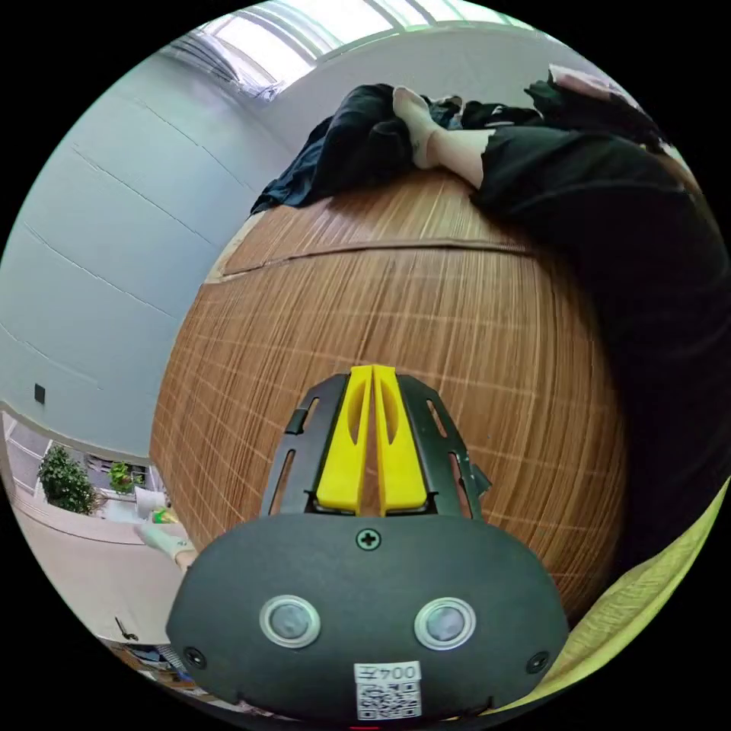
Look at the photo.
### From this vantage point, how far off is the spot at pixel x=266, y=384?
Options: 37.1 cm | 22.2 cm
37.1 cm

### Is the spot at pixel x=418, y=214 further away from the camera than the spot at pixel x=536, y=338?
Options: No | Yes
Yes

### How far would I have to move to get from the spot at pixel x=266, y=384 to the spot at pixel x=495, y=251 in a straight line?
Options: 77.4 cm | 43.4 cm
43.4 cm

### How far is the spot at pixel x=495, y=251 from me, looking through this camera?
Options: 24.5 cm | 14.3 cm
24.5 cm

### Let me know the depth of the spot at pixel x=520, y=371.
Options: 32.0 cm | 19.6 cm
19.6 cm

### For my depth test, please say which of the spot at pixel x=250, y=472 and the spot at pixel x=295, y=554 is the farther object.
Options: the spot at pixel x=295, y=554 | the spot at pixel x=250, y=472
the spot at pixel x=250, y=472

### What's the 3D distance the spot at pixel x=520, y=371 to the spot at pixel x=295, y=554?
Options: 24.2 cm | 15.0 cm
24.2 cm

